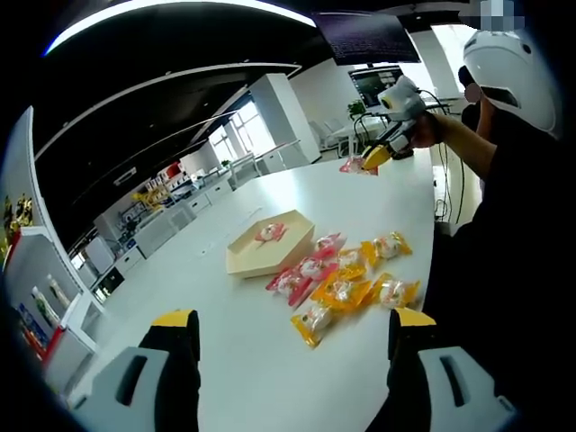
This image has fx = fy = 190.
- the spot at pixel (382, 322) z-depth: 175 millimetres
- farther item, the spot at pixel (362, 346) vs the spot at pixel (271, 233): the spot at pixel (271, 233)
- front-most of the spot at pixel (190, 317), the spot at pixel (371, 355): the spot at pixel (190, 317)
